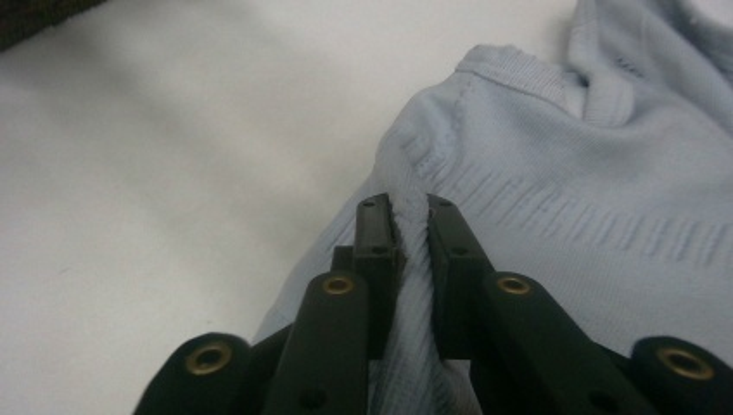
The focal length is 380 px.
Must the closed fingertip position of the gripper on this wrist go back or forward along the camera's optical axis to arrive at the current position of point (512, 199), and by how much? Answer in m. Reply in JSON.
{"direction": "forward", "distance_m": 0.050}

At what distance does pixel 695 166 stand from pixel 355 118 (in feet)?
0.545

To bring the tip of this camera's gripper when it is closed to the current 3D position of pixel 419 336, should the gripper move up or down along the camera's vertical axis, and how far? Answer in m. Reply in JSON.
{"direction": "down", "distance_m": 0.022}

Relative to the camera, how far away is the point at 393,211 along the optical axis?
0.340ft

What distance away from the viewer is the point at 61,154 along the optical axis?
184 mm

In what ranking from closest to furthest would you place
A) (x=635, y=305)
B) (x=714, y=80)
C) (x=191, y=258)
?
(x=635, y=305), (x=191, y=258), (x=714, y=80)

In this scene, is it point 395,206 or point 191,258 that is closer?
point 395,206

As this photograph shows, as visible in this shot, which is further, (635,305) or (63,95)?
(63,95)

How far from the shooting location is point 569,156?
0.171 m

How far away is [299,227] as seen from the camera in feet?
0.563

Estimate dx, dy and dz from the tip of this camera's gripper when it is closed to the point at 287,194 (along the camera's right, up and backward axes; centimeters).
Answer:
(-4.6, 1.3, -6.7)

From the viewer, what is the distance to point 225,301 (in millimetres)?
155

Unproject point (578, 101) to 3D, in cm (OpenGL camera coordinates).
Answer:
(10.9, 5.4, -19.1)

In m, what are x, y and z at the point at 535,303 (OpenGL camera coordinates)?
(0.029, -0.017, -0.064)

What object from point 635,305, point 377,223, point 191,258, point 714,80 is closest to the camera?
point 377,223

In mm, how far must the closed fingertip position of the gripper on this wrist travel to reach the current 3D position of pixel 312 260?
57

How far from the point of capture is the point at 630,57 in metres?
0.201

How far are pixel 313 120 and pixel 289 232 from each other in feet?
0.215

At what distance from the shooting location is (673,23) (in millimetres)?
203

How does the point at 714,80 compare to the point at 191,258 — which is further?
the point at 714,80

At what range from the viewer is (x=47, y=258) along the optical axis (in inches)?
6.28

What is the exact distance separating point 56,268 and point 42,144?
0.233 ft

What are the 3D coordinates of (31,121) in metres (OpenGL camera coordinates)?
(-0.172, 0.044, -0.192)

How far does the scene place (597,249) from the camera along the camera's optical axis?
0.157 m

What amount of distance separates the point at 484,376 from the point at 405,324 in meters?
0.020

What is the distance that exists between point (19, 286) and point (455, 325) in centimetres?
17.8

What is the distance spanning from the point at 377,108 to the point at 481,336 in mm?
157
